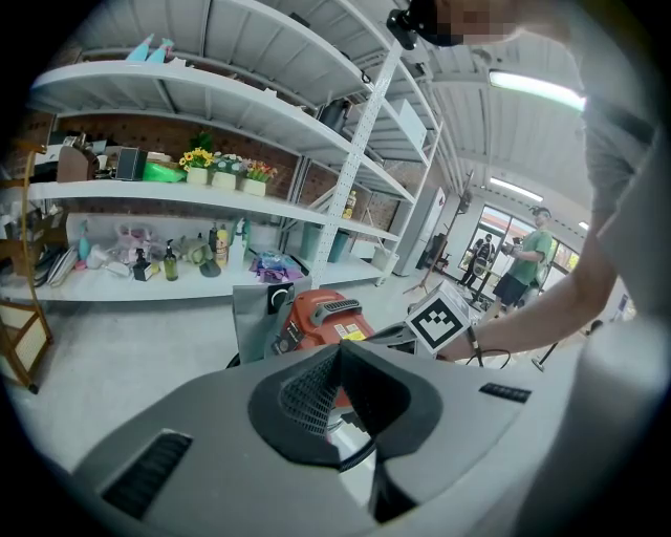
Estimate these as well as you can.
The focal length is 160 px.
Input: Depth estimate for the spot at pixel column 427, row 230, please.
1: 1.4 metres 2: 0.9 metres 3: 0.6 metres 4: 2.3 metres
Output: 4
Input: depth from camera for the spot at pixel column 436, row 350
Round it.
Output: 0.2 metres.
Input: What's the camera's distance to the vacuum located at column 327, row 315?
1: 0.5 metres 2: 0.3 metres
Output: 2
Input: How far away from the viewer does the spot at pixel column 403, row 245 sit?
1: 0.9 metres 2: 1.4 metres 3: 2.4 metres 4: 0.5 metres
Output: 3
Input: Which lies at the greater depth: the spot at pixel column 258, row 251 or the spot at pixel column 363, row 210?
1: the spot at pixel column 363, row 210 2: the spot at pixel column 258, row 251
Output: 1
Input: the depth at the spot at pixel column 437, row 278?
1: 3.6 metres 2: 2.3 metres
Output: 1
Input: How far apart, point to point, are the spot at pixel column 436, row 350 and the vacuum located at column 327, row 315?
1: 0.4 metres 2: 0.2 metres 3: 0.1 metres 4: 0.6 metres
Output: 2
